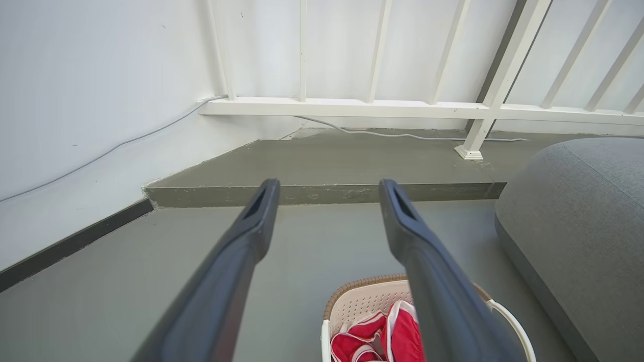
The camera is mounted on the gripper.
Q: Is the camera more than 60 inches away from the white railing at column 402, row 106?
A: no
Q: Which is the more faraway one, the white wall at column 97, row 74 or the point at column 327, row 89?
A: the point at column 327, row 89
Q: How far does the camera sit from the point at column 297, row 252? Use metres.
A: roughly 0.62 metres
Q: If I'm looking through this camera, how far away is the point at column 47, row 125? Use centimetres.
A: roughly 44 centimetres
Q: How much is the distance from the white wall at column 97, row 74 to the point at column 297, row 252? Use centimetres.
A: roughly 57 centimetres
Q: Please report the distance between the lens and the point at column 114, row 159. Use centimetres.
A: roughly 56 centimetres
